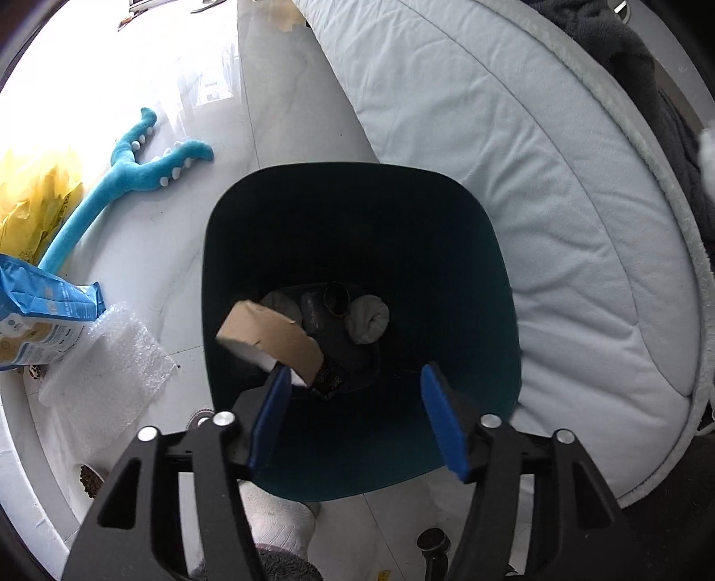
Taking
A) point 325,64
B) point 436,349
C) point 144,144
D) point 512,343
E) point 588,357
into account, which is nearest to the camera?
point 588,357

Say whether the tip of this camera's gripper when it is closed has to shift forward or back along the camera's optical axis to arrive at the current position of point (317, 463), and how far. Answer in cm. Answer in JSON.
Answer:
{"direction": "forward", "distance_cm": 4.4}

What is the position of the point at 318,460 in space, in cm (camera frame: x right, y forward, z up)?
(-2.8, 18.2, -12.4)

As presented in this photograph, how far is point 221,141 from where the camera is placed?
17.98 inches

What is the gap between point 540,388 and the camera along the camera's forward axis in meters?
0.167

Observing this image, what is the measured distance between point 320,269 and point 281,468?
25.6 cm

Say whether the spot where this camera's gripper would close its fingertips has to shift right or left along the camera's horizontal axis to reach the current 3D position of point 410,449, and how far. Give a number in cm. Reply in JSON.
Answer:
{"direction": "right", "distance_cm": 4.3}

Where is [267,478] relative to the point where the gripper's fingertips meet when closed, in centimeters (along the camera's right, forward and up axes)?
(-5.4, 0.6, -7.8)

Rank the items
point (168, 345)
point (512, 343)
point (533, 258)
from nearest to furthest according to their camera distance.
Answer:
point (533, 258)
point (512, 343)
point (168, 345)

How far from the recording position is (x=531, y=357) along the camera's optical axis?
0.597 feet

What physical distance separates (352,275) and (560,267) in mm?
289

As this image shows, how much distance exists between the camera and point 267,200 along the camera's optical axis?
0.583 feet

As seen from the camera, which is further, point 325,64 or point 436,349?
point 325,64

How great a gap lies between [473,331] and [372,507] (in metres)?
0.392

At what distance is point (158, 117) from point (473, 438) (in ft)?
2.565

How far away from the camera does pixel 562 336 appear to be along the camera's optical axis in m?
0.155

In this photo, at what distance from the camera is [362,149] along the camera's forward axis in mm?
535

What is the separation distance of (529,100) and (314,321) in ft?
1.244

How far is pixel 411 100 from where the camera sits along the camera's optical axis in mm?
224

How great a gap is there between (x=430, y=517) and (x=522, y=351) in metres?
0.467

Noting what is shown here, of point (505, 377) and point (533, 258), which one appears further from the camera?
point (505, 377)

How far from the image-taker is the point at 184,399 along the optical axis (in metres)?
0.355

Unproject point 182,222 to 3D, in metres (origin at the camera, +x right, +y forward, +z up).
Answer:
(-0.306, 0.407, 0.131)

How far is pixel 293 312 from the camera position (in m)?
0.394

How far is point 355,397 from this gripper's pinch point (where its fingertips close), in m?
0.276

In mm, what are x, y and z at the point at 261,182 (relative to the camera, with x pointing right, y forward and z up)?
(-63, 164, 76)

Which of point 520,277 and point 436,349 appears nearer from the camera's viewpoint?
point 520,277
